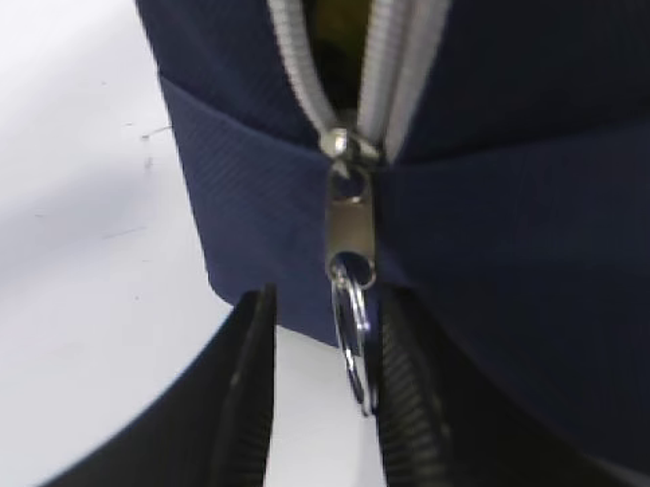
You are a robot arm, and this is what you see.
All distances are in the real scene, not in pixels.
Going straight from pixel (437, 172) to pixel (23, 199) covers 233 mm.
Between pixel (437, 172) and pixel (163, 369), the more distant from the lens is pixel (163, 369).
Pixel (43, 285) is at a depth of 247 mm.
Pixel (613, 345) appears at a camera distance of 126 mm.
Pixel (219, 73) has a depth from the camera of 110 mm.
